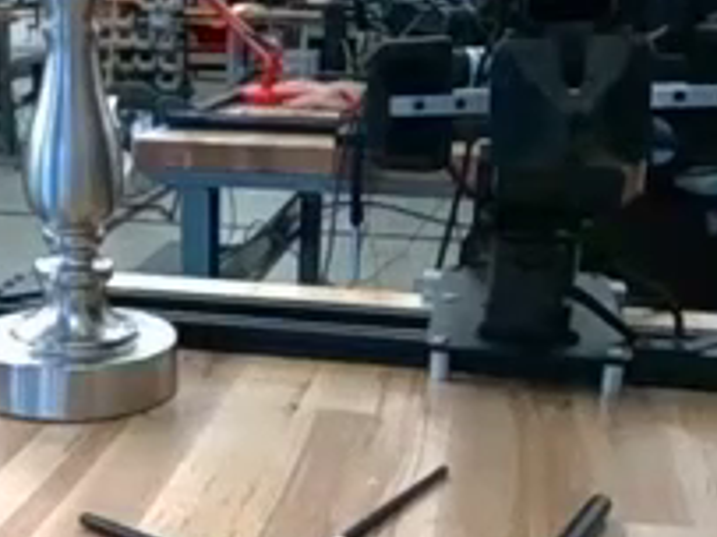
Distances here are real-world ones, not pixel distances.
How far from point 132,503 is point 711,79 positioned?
341 millimetres

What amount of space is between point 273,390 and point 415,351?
106 mm

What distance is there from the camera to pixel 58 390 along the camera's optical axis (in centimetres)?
57.5

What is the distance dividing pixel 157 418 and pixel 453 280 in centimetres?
26.2

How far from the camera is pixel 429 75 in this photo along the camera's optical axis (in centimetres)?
59.0

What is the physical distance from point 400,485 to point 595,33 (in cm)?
22.6

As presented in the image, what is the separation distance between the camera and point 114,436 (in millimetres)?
549

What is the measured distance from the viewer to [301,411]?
1.933ft

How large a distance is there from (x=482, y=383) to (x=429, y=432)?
3.20 inches

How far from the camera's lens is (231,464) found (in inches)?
20.66

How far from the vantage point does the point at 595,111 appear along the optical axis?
561 millimetres

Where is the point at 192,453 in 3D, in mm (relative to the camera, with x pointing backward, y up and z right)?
(-535, -88, -80)

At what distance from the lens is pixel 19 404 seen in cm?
57.5

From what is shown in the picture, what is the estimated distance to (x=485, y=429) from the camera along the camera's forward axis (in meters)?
0.58

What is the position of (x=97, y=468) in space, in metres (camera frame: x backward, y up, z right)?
(-0.517, -0.093, -0.122)

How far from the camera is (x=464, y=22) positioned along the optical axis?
594mm

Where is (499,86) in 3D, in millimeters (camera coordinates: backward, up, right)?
(-567, 84, 64)
